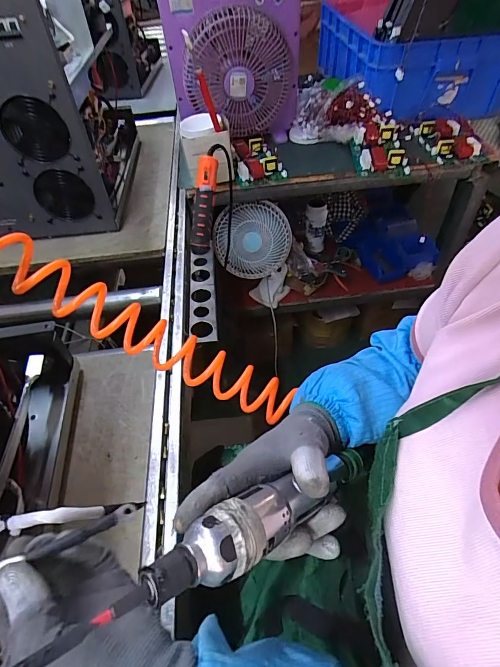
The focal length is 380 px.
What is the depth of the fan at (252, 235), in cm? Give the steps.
Endpoints: (212, 240), (292, 240)
Physical span ≈ 22.2 cm
Apparent span = 292 − 212 = 80 px
Distance from the camera = focal length × physical span / apparent span = 380 × 22.2 / 80 = 105.5 cm
